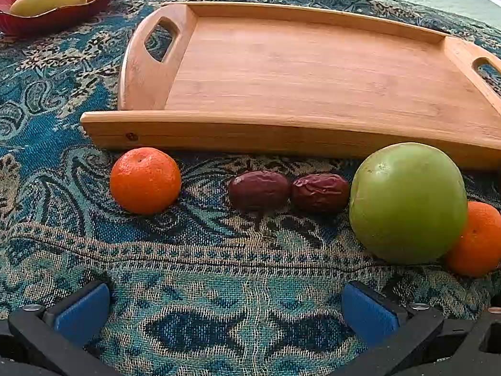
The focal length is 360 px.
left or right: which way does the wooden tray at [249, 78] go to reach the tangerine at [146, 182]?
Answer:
left
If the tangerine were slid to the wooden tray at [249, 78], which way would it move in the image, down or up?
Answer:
up
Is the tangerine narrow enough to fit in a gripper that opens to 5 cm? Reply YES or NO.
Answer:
YES
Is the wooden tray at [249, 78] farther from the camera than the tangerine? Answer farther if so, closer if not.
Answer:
farther
